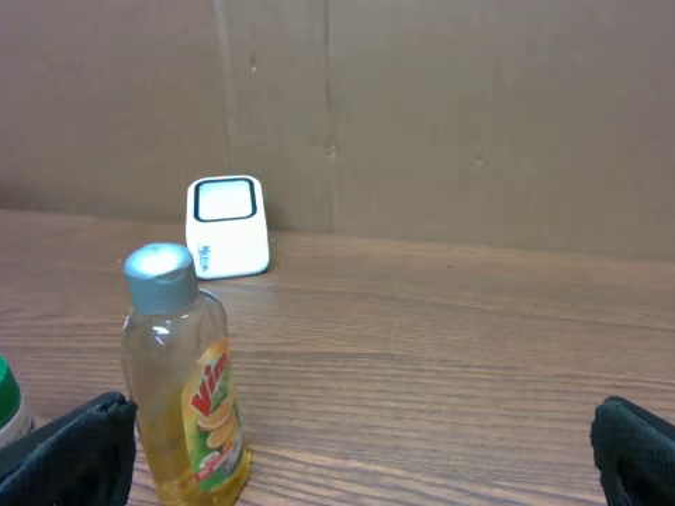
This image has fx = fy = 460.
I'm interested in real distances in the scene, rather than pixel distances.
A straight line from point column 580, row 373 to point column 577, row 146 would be 291 mm long.
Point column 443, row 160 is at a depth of 578 mm.
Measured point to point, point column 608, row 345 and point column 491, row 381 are 132 mm apart.
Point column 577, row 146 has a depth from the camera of 527 mm.
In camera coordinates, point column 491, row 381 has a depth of 368 mm.
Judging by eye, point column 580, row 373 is 371 mm from the camera.
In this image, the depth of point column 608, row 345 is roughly 405 mm.
